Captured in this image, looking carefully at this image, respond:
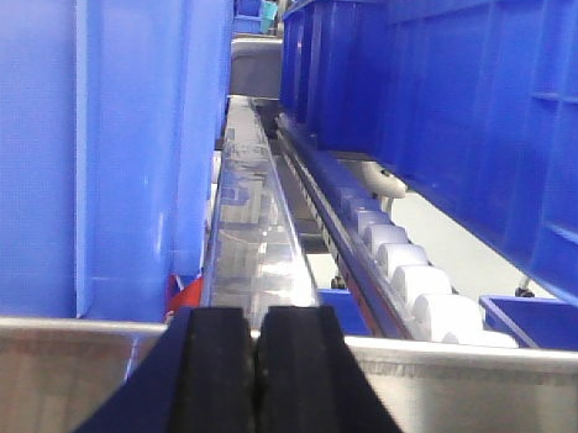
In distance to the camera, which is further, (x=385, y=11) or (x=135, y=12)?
(x=385, y=11)

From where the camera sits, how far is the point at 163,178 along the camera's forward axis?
0.218m

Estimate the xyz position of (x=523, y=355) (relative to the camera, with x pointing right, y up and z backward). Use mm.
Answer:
(76, -45, -210)

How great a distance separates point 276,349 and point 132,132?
13.0 cm

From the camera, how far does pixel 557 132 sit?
10.80 inches

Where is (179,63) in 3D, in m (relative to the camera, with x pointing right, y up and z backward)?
(-0.037, 0.052, -0.202)

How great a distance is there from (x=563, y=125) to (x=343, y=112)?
403mm

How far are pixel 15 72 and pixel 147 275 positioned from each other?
0.290 ft

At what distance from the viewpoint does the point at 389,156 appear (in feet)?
1.835

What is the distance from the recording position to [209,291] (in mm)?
253

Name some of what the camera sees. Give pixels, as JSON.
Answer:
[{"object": "steel channel", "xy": [253, 211]}]

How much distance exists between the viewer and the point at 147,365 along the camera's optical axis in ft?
0.296

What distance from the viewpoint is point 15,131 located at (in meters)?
0.194

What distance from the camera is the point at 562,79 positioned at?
27.0 centimetres

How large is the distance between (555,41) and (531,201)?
7.4 cm

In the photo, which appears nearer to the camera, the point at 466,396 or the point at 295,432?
the point at 295,432

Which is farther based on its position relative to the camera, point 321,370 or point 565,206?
point 565,206

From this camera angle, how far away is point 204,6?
0.217 metres
